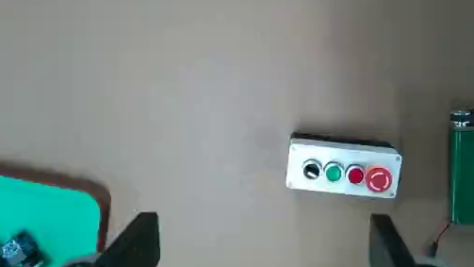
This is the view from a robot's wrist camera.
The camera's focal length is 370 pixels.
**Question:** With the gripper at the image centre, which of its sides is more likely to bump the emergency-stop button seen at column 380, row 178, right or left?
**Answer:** Right

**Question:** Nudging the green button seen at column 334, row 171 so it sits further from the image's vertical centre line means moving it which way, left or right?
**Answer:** Right

